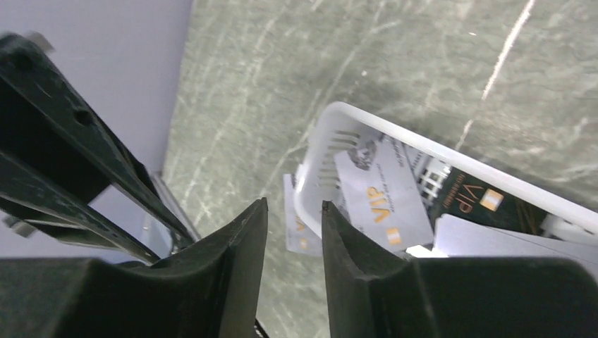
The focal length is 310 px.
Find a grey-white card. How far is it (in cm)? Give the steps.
Location: (385, 205)
Edges: (365, 147), (400, 250)
Apparent size = √((400 − 365)² + (250 − 147)²) = 109 px
Physical size ≈ 8.2 cm
Distance = focal length × physical size ÷ apparent size = 310 × 8.2 ÷ 109 = 23.3 cm
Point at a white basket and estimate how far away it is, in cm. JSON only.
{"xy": [345, 123], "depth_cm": 25.2}
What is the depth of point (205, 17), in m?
0.487
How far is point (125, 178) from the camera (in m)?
0.166
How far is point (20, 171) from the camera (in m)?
0.144
